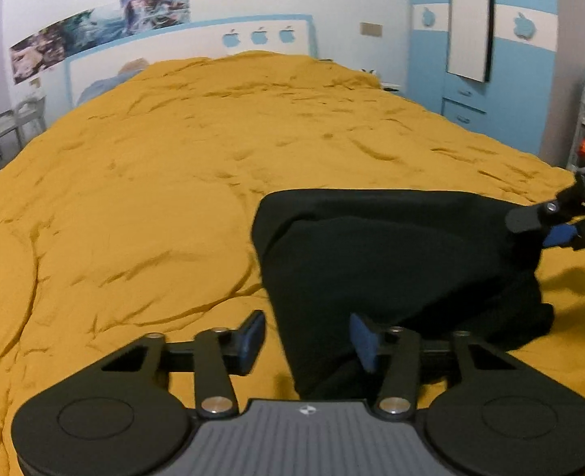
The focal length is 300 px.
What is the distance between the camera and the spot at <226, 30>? 1.52m
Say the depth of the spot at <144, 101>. 1.06m
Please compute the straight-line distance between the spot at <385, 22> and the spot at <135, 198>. 2.22m
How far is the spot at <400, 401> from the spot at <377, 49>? 2.39m
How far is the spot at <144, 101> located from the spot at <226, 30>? 0.86m
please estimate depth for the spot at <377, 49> 1.88m
